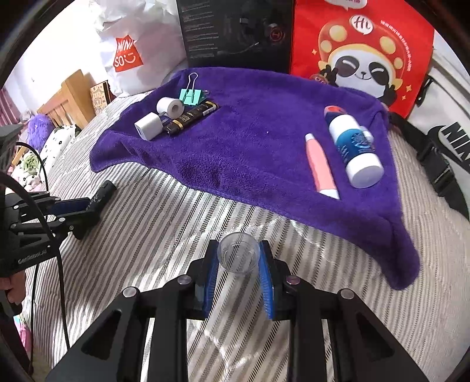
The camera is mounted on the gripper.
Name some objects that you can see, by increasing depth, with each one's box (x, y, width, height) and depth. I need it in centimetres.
- white bottle: [329, 114, 55, 74]; 12.4 cm
- pink tube: [305, 134, 35, 65]; 14.0 cm
- purple towel: [90, 68, 329, 221]; 18.1 cm
- white tape roll: [135, 113, 28, 28]; 19.3 cm
- white tape roll: [157, 97, 27, 22]; 21.4 cm
- black tube: [164, 100, 54, 36]; 21.7 cm
- teal binder clip: [179, 72, 30, 34]; 23.4 cm

